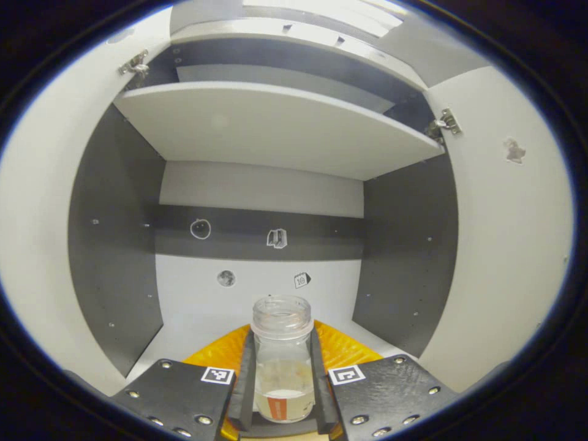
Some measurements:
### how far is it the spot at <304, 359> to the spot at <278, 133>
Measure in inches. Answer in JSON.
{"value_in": 12.3}

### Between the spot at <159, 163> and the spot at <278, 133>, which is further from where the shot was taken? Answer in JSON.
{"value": "spot at <159, 163>"}

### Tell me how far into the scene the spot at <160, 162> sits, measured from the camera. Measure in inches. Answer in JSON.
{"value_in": 12.8}

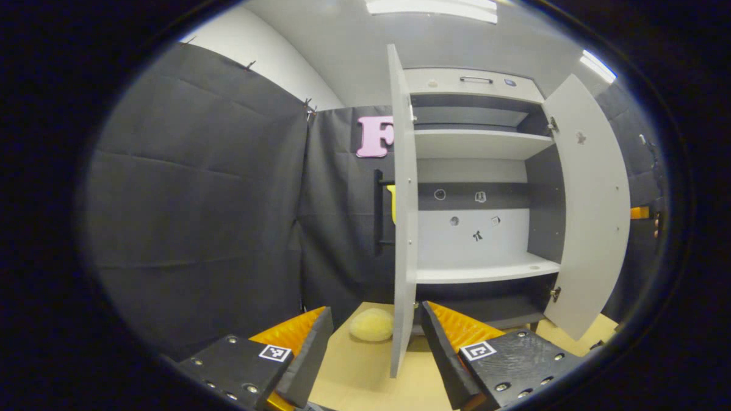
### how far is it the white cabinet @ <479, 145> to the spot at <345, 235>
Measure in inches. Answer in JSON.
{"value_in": 32.7}

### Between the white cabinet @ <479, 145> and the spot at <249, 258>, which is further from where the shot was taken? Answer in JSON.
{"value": "spot at <249, 258>"}

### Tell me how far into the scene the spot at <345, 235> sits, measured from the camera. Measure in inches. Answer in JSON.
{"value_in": 42.1}

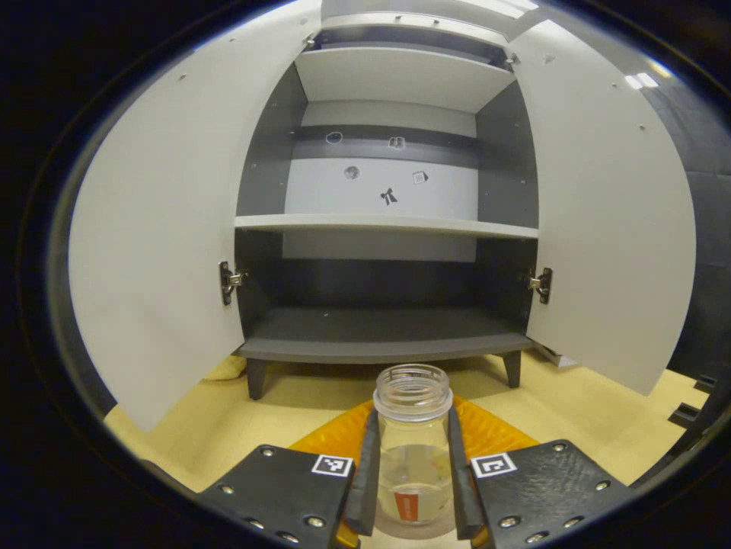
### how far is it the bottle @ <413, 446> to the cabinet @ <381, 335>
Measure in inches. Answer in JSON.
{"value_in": 12.5}

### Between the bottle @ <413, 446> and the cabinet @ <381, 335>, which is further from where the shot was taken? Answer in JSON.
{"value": "cabinet"}

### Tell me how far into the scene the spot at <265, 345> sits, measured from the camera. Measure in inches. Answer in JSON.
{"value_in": 14.0}

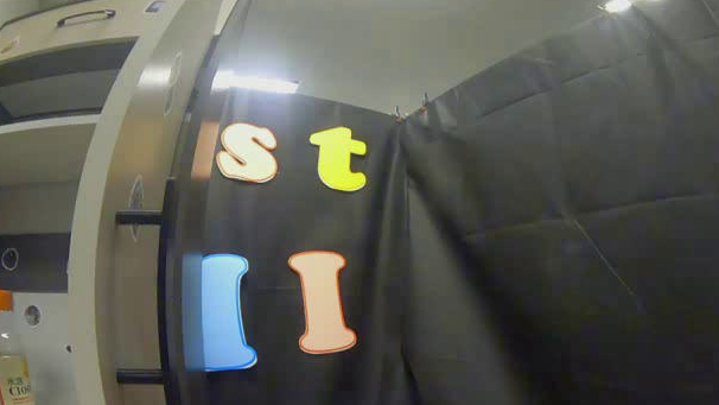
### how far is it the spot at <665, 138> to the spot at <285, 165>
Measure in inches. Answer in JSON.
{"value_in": 40.2}

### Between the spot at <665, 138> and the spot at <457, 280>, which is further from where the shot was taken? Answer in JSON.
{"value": "spot at <457, 280>"}

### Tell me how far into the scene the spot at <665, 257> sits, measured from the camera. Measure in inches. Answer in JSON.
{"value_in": 19.9}

